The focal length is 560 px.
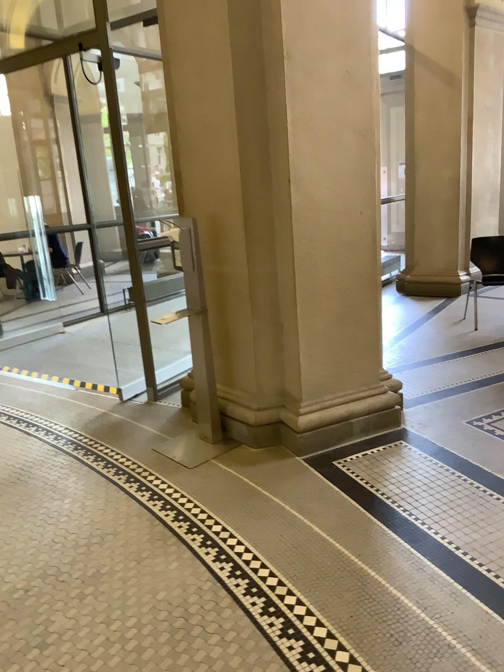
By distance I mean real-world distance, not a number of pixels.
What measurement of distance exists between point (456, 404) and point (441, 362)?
789 mm

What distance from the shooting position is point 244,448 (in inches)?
129

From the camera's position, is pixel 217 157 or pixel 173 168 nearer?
pixel 217 157

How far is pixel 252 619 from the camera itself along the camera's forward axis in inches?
78.1

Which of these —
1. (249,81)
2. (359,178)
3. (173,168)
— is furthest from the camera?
(173,168)

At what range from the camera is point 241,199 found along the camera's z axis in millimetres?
3045

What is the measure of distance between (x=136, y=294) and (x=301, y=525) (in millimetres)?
2197

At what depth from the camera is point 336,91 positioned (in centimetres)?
287

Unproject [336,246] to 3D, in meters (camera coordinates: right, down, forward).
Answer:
(0.46, -0.48, 3.07)

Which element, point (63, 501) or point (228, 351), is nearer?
point (63, 501)

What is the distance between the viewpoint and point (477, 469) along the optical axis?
2844 mm

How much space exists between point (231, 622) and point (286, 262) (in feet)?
5.77

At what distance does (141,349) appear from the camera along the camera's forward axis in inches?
159

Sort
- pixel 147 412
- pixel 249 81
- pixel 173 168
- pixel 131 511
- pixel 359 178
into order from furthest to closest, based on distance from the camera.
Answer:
1. pixel 147 412
2. pixel 173 168
3. pixel 359 178
4. pixel 249 81
5. pixel 131 511

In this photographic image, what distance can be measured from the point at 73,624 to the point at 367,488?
4.76 ft

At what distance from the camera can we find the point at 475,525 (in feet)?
7.94

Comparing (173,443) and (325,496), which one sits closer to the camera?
(325,496)

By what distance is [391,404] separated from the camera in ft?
11.2

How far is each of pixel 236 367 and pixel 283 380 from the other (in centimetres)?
32

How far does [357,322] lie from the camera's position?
3.31 meters

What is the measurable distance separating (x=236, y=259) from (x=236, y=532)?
1473mm

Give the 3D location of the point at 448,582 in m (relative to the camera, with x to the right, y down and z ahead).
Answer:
(0.73, 0.93, 2.09)

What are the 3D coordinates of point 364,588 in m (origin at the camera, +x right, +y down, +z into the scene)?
(0.42, 0.95, 2.10)
